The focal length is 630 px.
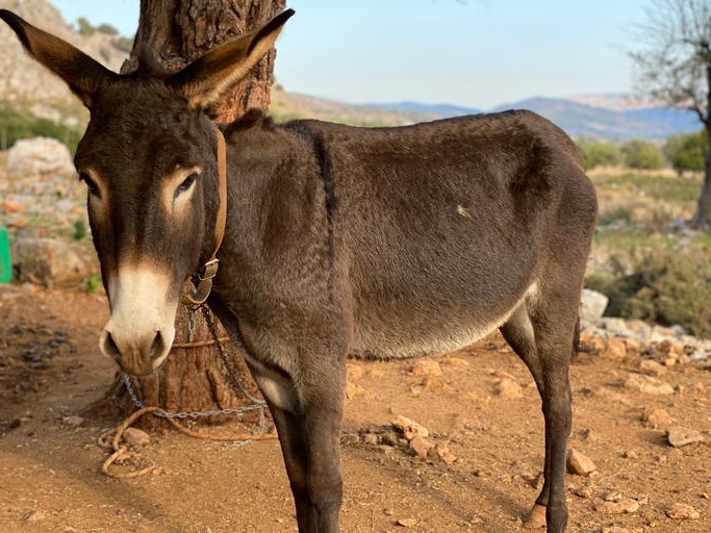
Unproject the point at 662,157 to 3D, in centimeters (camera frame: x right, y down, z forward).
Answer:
(2556, -906, 5282)

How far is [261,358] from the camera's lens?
2619 mm

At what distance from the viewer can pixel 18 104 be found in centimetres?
4236

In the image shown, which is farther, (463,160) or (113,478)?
(113,478)

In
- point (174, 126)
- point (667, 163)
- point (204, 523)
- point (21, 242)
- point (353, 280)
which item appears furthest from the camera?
point (667, 163)

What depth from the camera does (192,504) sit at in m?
3.68

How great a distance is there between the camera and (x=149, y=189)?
2.00m

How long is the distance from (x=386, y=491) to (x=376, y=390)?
63.2 inches

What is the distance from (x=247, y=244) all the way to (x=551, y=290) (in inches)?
65.5

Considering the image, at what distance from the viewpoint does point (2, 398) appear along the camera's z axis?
5309mm

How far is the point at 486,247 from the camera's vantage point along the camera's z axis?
9.77ft

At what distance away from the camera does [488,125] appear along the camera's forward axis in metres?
3.21

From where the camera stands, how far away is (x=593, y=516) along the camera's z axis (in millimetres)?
3594

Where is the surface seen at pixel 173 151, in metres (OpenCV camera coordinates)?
(-0.60, -0.38, 2.05)

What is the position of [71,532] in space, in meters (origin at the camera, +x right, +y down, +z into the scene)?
(-1.52, 1.42, 3.35)

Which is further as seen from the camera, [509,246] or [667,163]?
[667,163]

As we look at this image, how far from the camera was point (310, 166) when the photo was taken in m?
2.68

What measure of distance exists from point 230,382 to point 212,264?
245 centimetres

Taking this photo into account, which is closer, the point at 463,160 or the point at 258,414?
the point at 463,160

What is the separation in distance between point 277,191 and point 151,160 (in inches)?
25.8

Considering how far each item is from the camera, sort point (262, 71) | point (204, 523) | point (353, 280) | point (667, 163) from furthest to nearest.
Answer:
1. point (667, 163)
2. point (262, 71)
3. point (204, 523)
4. point (353, 280)

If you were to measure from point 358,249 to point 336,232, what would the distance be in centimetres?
14

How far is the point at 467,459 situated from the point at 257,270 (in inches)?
96.7
